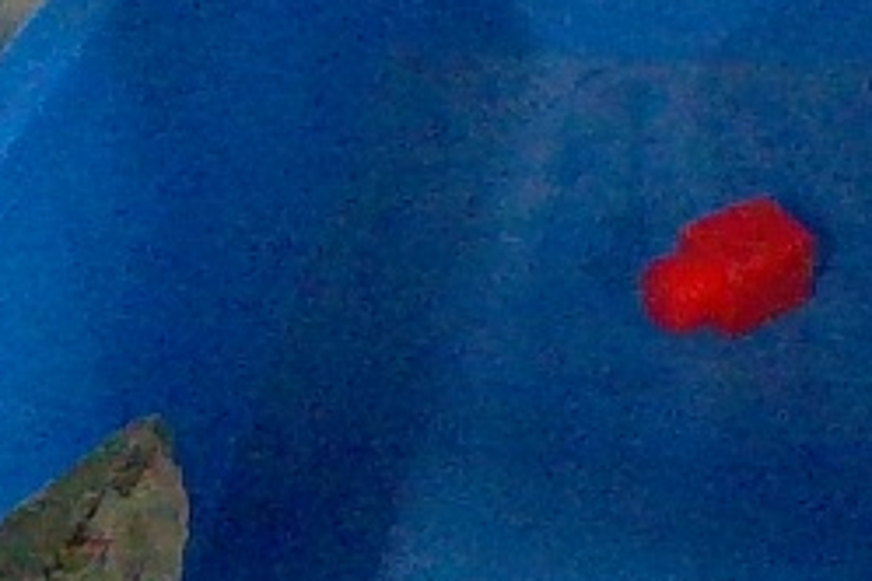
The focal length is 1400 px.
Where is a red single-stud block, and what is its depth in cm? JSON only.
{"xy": [740, 267], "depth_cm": 49.4}
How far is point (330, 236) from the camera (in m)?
0.549
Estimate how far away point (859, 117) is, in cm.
63.4
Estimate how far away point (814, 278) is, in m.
0.539
